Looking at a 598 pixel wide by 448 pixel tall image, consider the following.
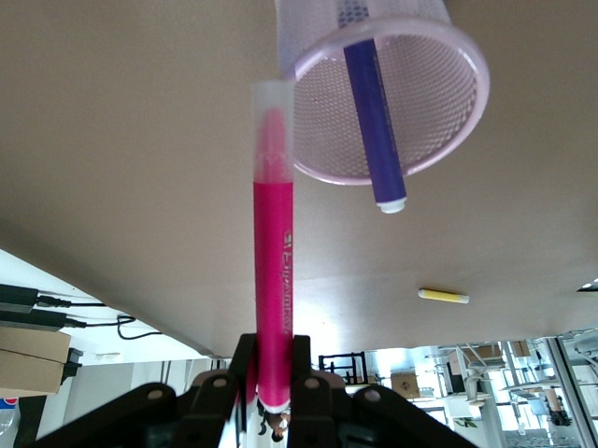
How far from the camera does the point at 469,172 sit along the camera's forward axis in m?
0.351

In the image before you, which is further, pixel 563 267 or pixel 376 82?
pixel 563 267

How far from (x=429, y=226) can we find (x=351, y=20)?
1.194ft

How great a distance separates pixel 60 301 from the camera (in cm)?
62.8

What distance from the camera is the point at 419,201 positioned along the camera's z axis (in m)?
0.395

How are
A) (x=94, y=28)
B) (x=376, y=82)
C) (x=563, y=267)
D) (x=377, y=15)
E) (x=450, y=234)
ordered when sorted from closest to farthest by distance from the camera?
(x=377, y=15), (x=376, y=82), (x=94, y=28), (x=450, y=234), (x=563, y=267)

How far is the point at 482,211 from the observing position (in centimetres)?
42.2

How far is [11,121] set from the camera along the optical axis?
0.869 ft

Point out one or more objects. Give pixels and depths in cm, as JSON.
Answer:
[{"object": "dark purple pen", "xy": [374, 117], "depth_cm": 16.0}, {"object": "magenta pen", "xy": [271, 252], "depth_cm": 13.3}]

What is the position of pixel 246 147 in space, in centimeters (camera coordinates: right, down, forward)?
(-4.6, -6.5, 30.4)

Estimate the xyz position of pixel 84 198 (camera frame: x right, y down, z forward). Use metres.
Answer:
(-0.215, -0.027, 0.355)

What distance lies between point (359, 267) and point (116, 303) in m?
0.444

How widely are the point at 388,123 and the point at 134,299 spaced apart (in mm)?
610

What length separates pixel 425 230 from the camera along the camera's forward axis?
0.458 meters

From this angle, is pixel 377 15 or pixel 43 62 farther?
pixel 43 62

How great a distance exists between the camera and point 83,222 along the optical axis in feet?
1.303

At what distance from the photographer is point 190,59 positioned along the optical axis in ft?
0.745

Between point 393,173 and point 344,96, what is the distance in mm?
63
